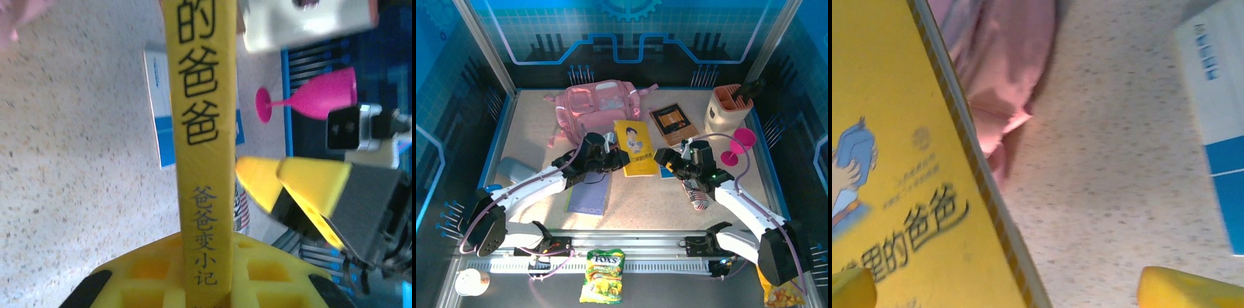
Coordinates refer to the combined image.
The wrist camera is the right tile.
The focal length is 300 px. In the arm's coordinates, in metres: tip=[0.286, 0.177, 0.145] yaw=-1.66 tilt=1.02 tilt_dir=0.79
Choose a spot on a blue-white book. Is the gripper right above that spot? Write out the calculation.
Blue-white book: at (1223, 123)
Going straight down, the gripper lands at: (1184, 244)
Gap right in the picture ≈ 0.025 m
Gap up in the picture ≈ 0.068 m
Picture right, in the arm's axes = (cos(yaw), sin(yaw)) = (cos(-1.66), sin(-1.66)) = (-0.089, -0.996)
Picture up, in the arm's axes = (-sin(yaw), cos(yaw)) = (0.996, -0.089)
Move = gap right × picture right + gap up × picture up = 0.025 × (-0.089, -0.996) + 0.068 × (0.996, -0.089) = (0.066, -0.031) m
New position = tip + move = (0.286, 0.177) + (0.066, -0.031) = (0.352, 0.146) m
Distance to move = √(0.066² + (-0.031)²) = 0.073 m
Lined up (within 0.02 m)? 0.073 ≥ 0.02, so no
